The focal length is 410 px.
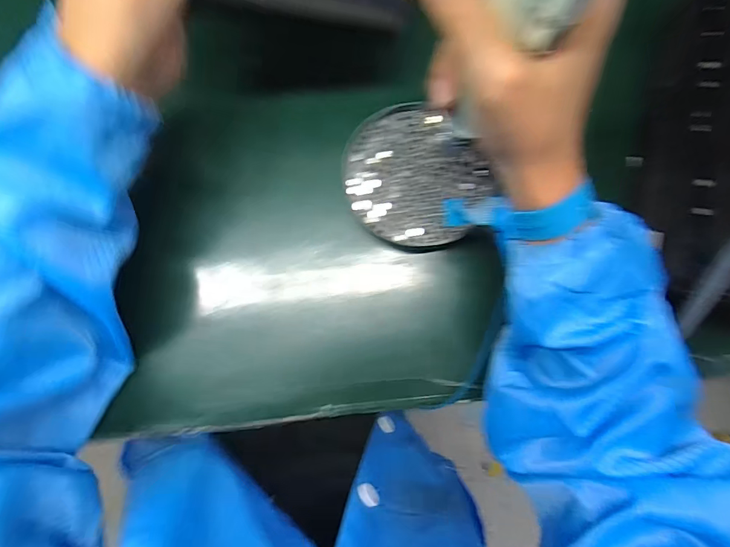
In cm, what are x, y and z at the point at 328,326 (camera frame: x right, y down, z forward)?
(-2.9, 4.3, 33.3)

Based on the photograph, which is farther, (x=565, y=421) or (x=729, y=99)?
(x=729, y=99)

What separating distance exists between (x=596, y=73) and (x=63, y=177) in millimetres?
266

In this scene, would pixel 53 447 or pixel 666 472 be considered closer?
pixel 666 472

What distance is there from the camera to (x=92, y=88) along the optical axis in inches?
7.62

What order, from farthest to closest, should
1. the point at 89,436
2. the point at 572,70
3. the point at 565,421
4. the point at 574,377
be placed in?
the point at 89,436
the point at 574,377
the point at 565,421
the point at 572,70

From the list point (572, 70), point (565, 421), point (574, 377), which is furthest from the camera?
point (574, 377)

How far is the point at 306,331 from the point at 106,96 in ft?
0.66

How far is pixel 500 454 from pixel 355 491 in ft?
0.42

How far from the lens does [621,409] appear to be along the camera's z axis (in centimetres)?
23.7

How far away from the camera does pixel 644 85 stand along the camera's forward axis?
0.34 metres

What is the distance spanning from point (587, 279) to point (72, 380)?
317mm

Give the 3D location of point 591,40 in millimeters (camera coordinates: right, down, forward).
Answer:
(102, -105, 183)

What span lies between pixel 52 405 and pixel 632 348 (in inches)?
13.77

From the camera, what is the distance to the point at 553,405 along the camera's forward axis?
24.1 cm

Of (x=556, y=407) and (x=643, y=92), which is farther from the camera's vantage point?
(x=643, y=92)

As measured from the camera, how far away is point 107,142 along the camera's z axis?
20.9 cm

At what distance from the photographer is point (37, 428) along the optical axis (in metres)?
0.26

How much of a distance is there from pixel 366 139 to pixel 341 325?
153 mm

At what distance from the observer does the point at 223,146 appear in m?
0.34

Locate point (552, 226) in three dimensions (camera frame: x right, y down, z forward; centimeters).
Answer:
(10.7, -2.7, 23.1)

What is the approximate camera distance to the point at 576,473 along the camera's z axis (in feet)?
0.85

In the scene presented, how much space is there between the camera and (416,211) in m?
0.33
